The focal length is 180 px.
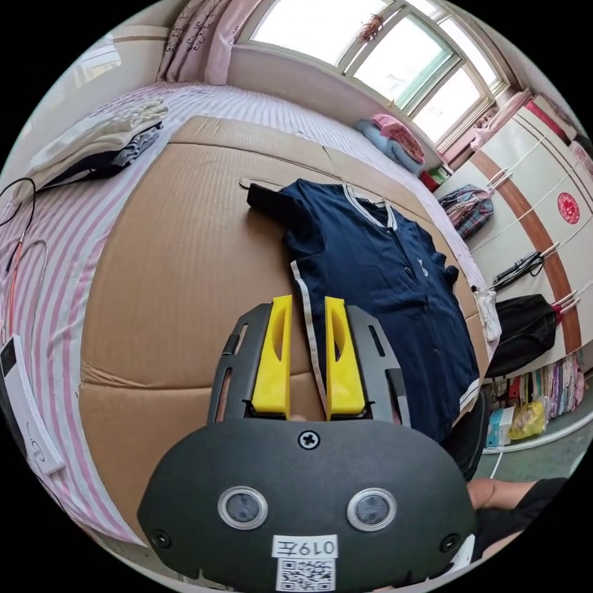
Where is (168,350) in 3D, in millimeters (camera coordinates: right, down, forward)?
(-149, 61, 178)

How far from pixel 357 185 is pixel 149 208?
649 millimetres

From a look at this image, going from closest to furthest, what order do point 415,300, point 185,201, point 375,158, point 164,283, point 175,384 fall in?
1. point 175,384
2. point 164,283
3. point 185,201
4. point 415,300
5. point 375,158

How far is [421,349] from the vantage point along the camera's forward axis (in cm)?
33.7

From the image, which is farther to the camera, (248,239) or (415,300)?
(415,300)

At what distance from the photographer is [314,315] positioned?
0.272 metres

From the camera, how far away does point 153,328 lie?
0.179 m

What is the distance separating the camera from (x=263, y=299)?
0.257m

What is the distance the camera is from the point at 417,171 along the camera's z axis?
153.1 cm

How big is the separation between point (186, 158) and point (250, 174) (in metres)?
0.168

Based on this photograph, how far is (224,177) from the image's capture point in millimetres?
337

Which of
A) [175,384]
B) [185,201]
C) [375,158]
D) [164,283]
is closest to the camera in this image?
[175,384]

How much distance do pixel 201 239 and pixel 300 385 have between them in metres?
0.258

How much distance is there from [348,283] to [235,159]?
1.374ft

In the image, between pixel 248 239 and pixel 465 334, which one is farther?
pixel 465 334

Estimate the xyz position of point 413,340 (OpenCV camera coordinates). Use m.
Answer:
(0.251, 0.094, 0.337)

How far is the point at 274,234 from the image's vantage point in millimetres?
319

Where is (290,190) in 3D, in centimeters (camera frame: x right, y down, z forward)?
(-1.5, -25.1, 39.2)

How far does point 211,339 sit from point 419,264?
584mm

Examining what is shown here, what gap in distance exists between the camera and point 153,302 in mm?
190

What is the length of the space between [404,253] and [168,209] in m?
0.564

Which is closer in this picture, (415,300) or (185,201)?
(185,201)

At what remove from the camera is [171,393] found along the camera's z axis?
160 millimetres
